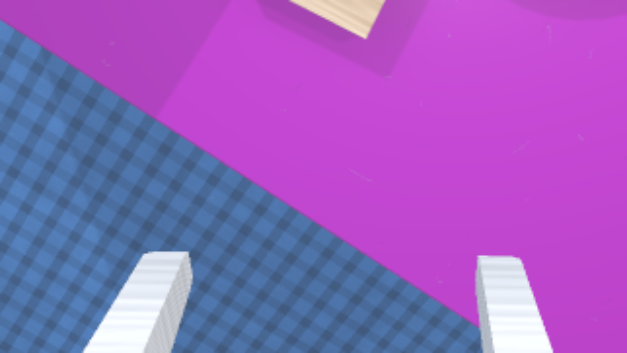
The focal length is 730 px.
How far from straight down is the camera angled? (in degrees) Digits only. 23
